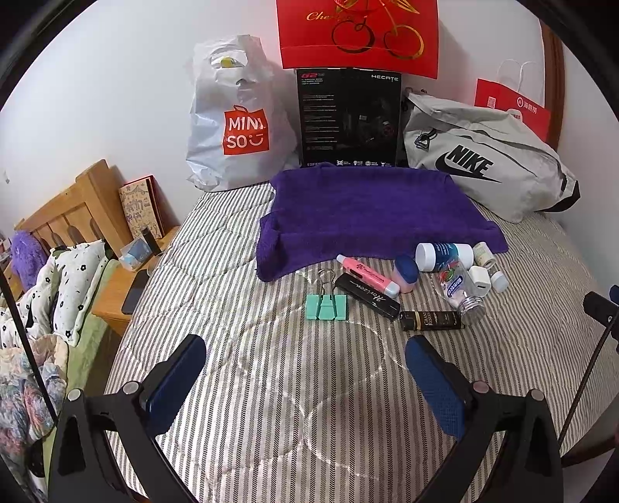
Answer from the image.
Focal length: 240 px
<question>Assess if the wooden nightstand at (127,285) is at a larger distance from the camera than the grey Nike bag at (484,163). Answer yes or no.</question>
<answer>Yes</answer>
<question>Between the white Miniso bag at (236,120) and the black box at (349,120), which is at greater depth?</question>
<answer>The black box</answer>
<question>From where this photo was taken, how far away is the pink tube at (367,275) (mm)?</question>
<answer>271 mm</answer>
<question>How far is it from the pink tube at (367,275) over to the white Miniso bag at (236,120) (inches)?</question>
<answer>13.7 in</answer>
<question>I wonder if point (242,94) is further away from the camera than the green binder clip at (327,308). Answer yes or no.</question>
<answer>Yes</answer>
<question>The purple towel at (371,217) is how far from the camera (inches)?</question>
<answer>14.1 in</answer>
